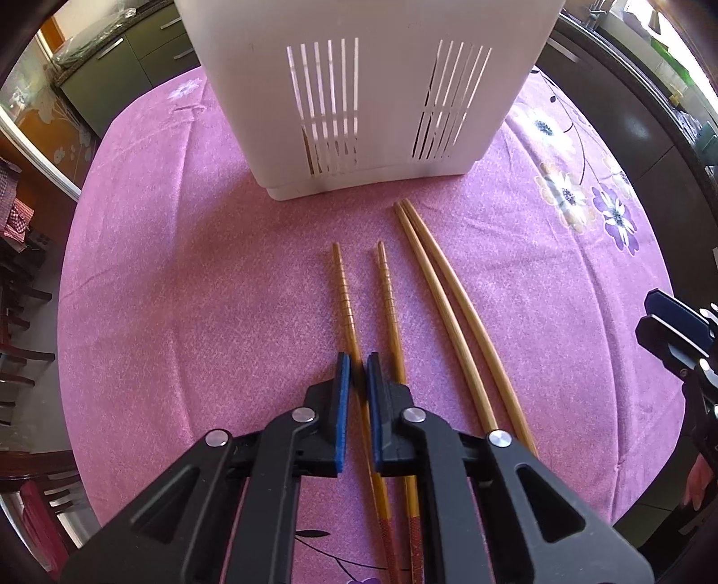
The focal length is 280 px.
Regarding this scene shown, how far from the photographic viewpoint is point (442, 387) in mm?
126

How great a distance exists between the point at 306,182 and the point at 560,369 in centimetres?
18.2

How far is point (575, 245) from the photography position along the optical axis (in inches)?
5.84

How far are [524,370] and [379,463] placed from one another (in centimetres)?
10.6

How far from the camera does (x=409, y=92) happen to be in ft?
0.29

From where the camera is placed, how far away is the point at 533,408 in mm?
122

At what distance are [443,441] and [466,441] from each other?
1.3 centimetres

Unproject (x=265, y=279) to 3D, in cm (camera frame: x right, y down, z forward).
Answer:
(-4.7, -0.8, 13.9)

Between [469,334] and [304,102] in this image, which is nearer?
[304,102]

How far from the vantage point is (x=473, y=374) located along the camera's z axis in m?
0.12

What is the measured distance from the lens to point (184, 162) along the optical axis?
164mm

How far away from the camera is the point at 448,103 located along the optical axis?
9.6 cm

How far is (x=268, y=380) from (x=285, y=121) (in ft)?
0.39

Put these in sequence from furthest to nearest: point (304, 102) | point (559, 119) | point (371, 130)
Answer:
point (559, 119) → point (371, 130) → point (304, 102)

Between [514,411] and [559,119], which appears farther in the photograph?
[559,119]

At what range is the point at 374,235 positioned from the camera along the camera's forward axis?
147mm

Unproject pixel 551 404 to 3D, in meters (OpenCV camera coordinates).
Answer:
(0.114, 0.064, 0.122)
